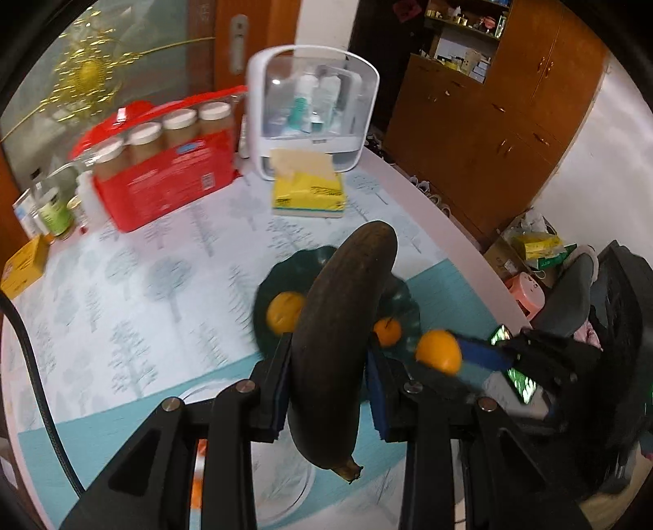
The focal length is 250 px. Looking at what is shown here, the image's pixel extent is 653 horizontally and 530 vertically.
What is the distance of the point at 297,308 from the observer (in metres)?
0.30

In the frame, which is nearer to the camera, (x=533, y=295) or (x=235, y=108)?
(x=235, y=108)

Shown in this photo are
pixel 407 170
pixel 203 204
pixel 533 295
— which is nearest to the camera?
pixel 203 204

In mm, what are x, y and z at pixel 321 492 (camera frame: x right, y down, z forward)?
(-4, 262, 220)

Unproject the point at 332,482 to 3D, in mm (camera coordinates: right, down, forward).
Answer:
(9, 252, 230)

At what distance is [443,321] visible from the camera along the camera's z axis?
1.255 feet

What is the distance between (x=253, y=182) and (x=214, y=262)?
22.0cm

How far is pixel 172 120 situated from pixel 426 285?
525mm

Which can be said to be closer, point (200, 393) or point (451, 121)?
point (200, 393)

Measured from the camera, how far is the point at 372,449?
260mm

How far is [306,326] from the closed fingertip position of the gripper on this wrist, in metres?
0.03

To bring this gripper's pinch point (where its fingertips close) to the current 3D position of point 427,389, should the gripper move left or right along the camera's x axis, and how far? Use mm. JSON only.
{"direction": "right", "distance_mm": 36}

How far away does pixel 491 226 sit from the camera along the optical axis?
4.856ft

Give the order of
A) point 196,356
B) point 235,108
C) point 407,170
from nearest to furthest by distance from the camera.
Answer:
point 196,356, point 235,108, point 407,170

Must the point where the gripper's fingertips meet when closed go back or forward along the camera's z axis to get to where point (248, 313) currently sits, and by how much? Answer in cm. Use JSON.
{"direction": "forward", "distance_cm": 21.1}

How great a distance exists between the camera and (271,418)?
6.9 centimetres

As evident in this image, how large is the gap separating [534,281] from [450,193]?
0.92 meters

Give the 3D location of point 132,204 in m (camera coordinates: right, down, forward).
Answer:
(-0.344, -0.129, 0.338)

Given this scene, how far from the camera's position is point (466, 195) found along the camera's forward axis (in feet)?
5.16

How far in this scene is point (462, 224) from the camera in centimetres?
169.3

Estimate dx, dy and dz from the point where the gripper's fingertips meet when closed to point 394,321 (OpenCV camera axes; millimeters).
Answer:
(94, 26, 198)

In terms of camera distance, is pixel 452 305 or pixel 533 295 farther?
pixel 533 295

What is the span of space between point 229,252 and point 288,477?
1.131 feet

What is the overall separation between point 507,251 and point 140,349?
174.1cm

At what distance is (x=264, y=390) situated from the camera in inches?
3.16

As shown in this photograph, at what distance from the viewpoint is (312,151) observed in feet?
1.49

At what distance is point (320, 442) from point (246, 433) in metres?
0.05
